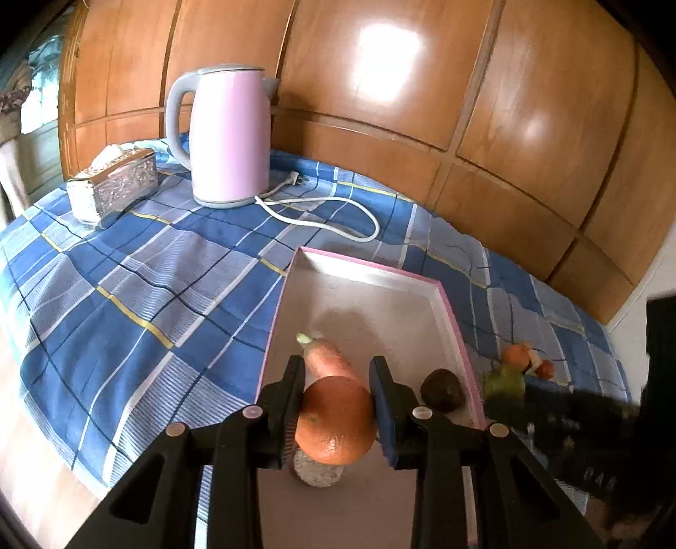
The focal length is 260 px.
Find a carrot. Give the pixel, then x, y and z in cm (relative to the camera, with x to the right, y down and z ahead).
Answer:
(328, 359), at (-0.6, 5.0, 19.5)

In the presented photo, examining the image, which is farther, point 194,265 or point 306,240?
point 306,240

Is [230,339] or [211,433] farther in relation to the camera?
[230,339]

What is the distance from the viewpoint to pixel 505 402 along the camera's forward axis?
0.12m

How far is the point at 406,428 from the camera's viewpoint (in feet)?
0.24

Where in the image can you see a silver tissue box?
(114, 182)

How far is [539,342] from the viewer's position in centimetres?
32.8

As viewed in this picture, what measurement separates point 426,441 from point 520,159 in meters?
0.56

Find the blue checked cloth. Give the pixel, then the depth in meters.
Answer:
(127,275), 0.243 meters

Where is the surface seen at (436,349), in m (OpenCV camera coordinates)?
(0.113, 0.062, 0.269)

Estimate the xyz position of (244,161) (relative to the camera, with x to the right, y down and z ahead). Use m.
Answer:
(-0.145, -0.211, 0.357)

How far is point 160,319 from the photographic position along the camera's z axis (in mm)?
210

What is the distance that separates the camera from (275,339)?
8.23 inches

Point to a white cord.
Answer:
[323,226]

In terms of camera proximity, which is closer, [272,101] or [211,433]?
[211,433]

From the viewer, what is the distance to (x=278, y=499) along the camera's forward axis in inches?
5.21

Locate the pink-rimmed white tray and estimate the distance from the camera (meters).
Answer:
[372,275], 0.314 meters

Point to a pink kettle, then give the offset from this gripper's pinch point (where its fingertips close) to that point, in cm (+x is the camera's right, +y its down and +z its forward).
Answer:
(228,139), offset (-16.2, -26.9, 18.9)

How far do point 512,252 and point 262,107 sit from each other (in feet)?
1.95

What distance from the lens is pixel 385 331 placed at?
271 millimetres

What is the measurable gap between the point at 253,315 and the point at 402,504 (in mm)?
220

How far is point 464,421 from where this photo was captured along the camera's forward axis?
0.20 m

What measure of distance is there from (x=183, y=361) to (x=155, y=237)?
22.3cm
